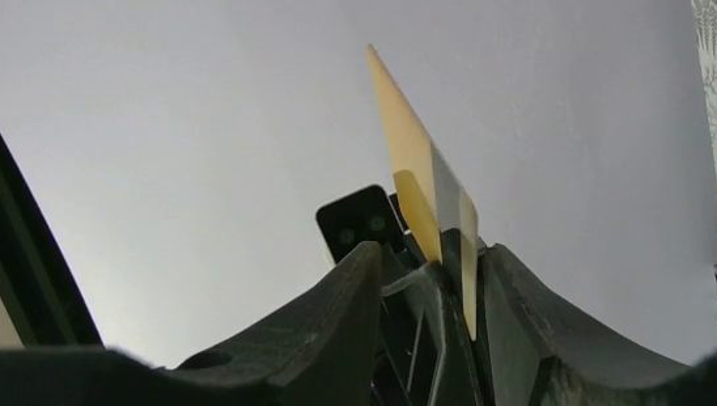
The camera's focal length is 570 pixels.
Which one is closer up, point x=34, y=235 or point x=458, y=328?
Point x=458, y=328, by the look of it.
Please tell me whether point x=84, y=241 or point x=695, y=149 is farther from the camera.
Point x=84, y=241, it's more distant.
Tell me the distance from the viewpoint to point x=603, y=215. (Unit: cm)
The depth is 68.5 centimetres.
Depth of point x=268, y=228 from the viewer (cm)?
It's 78.5 centimetres away.
